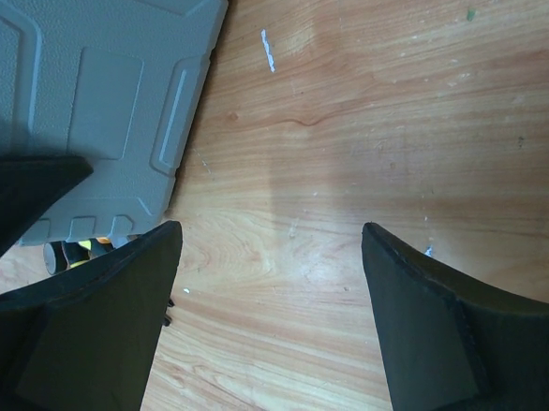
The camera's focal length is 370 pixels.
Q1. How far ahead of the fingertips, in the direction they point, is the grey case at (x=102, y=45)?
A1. 95 millimeters

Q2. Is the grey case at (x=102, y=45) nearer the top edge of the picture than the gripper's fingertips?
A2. yes

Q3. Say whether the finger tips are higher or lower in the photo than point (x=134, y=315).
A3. higher

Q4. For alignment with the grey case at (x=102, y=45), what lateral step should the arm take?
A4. left by 89 millimeters

